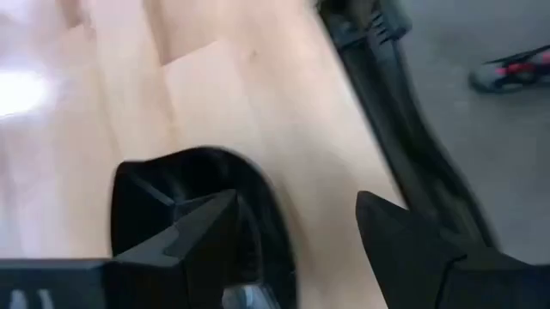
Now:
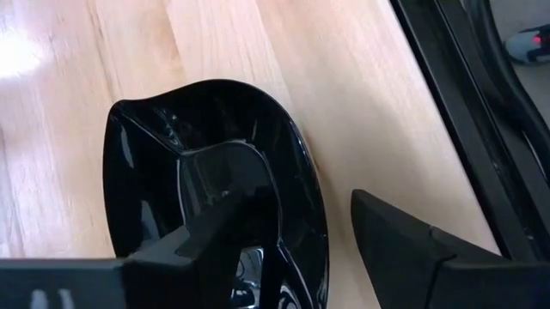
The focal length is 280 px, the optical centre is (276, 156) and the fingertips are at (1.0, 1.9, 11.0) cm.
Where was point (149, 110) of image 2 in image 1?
[148, 170]
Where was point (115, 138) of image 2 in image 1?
[121, 192]
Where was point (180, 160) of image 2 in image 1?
[175, 209]
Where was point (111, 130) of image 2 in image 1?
[118, 184]
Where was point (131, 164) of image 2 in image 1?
[134, 213]
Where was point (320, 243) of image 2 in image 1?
[285, 280]
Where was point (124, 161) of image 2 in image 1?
[128, 211]
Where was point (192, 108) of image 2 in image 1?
[186, 168]
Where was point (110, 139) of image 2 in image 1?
[117, 192]
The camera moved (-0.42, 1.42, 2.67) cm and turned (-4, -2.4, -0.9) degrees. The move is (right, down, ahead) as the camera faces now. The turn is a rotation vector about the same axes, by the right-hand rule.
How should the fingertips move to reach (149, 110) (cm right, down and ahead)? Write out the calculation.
Same point in image 1: (148, 170)
Lens distortion: small
With the camera's turn undone = (148, 170) rotated by (4, 2.4, 0.9) degrees = (162, 148)
Disparity in y = 148 − 110 = 38 px
Pixels from centre = 148 − 156 = -8 px
Depth = (focal length × move down − pixels from centre × move ahead) ÷ disparity = (280 × 1.42 − (-8) × 2.67) ÷ 38 = (397.6 − (-21.36)) ÷ 38 = 418.96 ÷ 38 = 11.0 cm
Right of the camera = (x − centre x) × depth ÷ focal length = (149 − 276) × 11.0 ÷ 280 = -5.0 cm
Down from the camera = (y − centre y) × depth ÷ focal length = (110 − 156) × 11.0 ÷ 280 = -1.8 cm
Offset = (right, down, depth) − fingertips = (-5.0, -1.8, 11.0) − (1.0, 1.9, 11.0) = (-6.0, -3.7, 0.0) cm
Between the fingers? no
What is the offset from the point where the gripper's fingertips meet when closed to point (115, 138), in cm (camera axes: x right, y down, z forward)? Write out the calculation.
Same point in image 1: (121, 192)
Lens distortion: small
With the camera's turn undone = (121, 192) rotated by (4, 2.4, 0.9) degrees = (136, 169)
Disparity in y = 169 − 138 = 31 px
Pixels from centre = 169 − 156 = 13 px
Depth = (focal length × move down − pixels from centre × move ahead) ÷ disparity = (280 × 1.42 − 13 × 2.67) ÷ 31 = (397.6 − 34.71) ÷ 31 = 362.89 ÷ 31 = 11.7 cm
Right of the camera = (x − centre x) × depth ÷ focal length = (115 − 276) × 11.7 ÷ 280 = -6.7 cm
Down from the camera = (y − centre y) × depth ÷ focal length = (138 − 156) × 11.7 ÷ 280 = -0.8 cm
Offset = (right, down, depth) − fingertips = (-6.7, -0.8, 11.7) − (1.0, 1.9, 11.0) = (-7.7, -2.7, 0.7) cm
Between the fingers? no
